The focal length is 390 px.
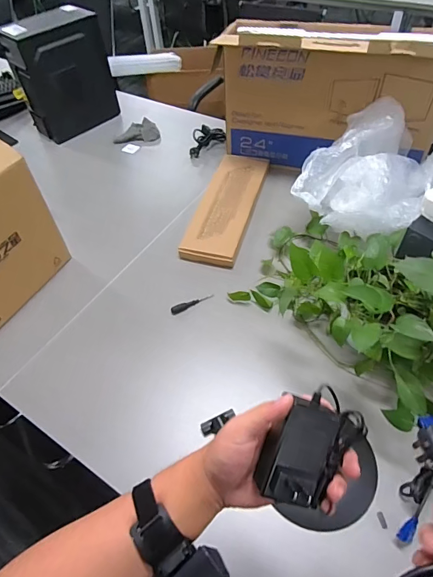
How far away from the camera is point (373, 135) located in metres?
0.95

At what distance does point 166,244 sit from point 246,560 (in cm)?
74.0

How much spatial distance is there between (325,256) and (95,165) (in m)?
1.09

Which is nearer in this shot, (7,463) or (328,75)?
(328,75)

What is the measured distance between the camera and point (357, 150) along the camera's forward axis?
951 mm

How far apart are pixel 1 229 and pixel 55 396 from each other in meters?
0.39

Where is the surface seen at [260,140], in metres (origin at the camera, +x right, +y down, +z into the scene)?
(0.140, -0.470, 1.223)

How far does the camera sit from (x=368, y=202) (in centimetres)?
89.4

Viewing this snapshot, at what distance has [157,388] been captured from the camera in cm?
89.5

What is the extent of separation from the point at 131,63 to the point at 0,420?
1.77 m

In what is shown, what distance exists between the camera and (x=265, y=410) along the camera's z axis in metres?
0.34

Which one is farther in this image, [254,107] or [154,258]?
[254,107]

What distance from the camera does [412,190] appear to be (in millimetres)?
1006

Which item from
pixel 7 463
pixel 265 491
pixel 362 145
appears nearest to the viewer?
pixel 265 491

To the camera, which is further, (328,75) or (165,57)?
(165,57)

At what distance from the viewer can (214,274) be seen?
994mm

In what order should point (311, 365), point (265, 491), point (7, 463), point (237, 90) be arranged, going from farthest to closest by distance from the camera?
point (7, 463)
point (237, 90)
point (311, 365)
point (265, 491)

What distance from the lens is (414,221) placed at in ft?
2.84

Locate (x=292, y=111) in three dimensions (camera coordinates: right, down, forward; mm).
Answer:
(225, -524, 1139)

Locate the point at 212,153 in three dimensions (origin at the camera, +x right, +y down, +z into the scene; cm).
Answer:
(-1.2, -47.8, 136.5)

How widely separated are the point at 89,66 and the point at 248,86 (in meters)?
0.63

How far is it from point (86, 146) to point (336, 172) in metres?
0.99

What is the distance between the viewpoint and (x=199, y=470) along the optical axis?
366mm
